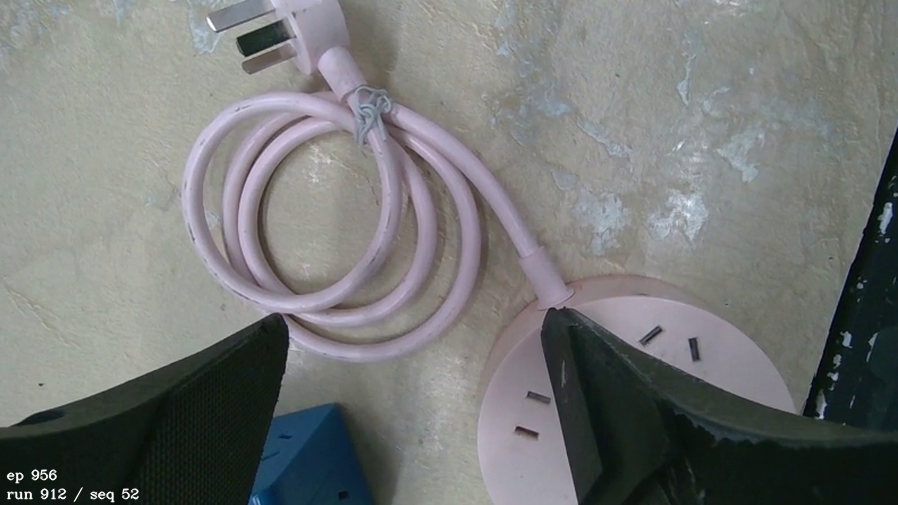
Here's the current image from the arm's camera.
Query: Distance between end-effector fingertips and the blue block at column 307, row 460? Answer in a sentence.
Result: The blue block at column 307, row 460 lies roughly 67 mm from the fingertips.
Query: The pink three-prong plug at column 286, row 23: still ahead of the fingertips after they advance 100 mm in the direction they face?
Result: No.
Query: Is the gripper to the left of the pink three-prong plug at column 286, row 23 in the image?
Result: No.
